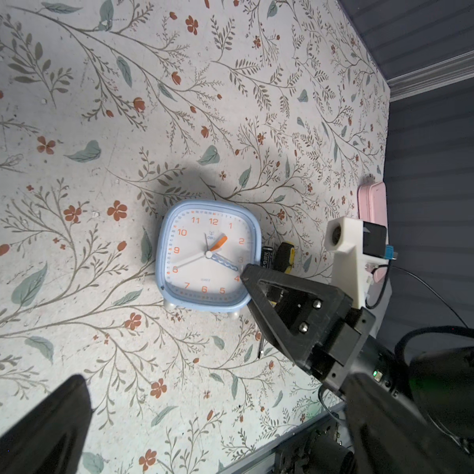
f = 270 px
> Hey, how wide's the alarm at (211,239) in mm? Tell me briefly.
The alarm at (211,239) is roughly 88 mm across.
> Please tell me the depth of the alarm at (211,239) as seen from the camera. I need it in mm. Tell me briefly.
The alarm at (211,239) is at a depth of 228 mm.
